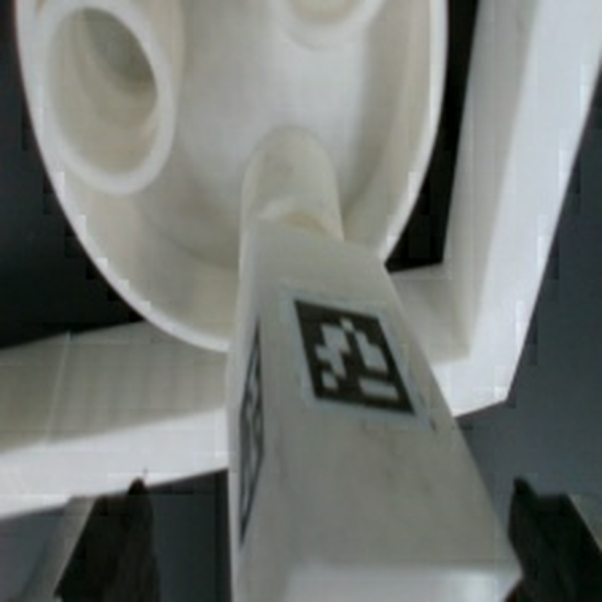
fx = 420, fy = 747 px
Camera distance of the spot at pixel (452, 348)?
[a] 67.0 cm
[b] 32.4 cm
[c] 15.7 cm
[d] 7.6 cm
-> c
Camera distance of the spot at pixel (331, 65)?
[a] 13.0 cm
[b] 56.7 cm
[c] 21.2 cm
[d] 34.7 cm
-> a
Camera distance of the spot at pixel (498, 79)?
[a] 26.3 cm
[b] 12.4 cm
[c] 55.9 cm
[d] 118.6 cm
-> b
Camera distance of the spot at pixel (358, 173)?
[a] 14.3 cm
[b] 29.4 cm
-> a
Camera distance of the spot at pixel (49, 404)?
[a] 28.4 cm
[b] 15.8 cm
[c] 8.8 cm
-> b
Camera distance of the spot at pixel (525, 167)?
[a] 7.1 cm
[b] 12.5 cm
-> b
